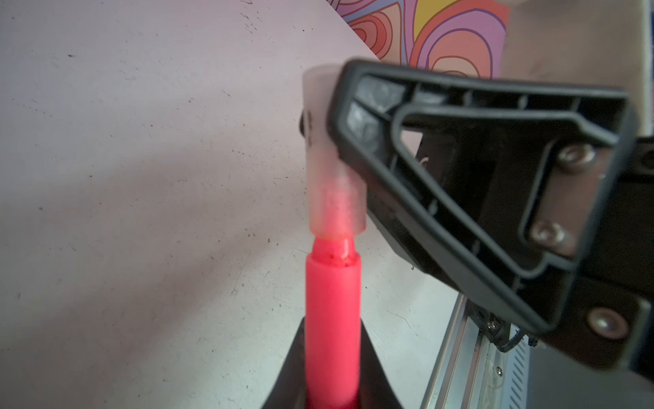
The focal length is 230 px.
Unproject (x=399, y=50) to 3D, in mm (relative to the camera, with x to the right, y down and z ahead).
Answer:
(183, -370, 604)

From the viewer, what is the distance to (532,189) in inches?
2.62

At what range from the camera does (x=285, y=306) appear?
0.22 meters

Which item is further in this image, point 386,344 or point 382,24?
point 382,24

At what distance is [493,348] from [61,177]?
0.50 meters

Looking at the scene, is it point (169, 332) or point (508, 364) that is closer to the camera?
point (169, 332)

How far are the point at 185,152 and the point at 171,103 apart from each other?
0.07 m

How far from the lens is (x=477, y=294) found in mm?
68

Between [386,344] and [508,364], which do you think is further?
[508,364]

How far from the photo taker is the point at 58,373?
0.459 feet

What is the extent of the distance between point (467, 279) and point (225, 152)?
26.3 centimetres

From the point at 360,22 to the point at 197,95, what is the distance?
1.816ft

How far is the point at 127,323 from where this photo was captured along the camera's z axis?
0.16 metres

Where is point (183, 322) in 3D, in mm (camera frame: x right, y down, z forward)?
(-114, 89, 177)

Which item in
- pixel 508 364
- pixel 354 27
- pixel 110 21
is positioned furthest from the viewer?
pixel 354 27

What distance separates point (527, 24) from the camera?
3.78 inches

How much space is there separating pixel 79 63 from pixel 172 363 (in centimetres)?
28.3

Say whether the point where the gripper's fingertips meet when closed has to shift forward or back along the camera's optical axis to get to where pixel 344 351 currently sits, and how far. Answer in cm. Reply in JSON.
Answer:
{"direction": "back", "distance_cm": 3.7}

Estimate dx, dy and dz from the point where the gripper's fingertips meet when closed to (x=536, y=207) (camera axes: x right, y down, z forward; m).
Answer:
(0.062, -0.049, -0.027)

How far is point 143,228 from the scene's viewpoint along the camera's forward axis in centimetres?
19.2

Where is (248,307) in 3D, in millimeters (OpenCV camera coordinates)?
(-71, 89, 202)

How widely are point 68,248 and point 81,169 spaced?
65mm

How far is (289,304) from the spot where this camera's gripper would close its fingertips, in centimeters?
13.7

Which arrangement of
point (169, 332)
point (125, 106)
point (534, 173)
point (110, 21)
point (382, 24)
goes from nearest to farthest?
point (534, 173) < point (169, 332) < point (125, 106) < point (110, 21) < point (382, 24)

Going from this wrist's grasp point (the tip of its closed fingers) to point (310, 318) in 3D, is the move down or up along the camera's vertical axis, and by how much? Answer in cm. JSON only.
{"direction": "up", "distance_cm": 2.3}

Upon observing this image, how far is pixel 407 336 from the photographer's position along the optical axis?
26.2 cm

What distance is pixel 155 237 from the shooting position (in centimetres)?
19.4
